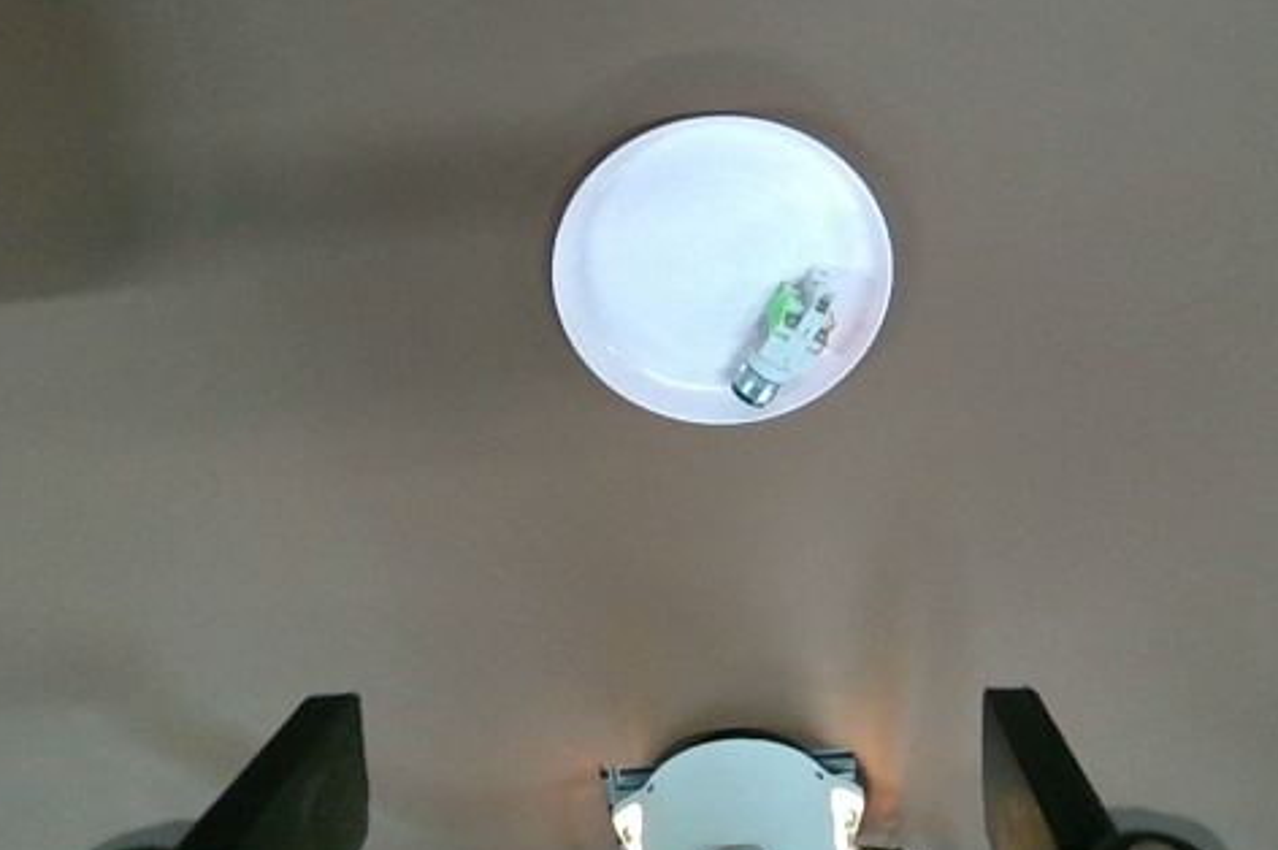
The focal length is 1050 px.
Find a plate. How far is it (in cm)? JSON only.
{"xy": [702, 215], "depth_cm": 56.3}
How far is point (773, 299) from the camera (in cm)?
58.7
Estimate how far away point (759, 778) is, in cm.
73.6
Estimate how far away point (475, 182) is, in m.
0.56
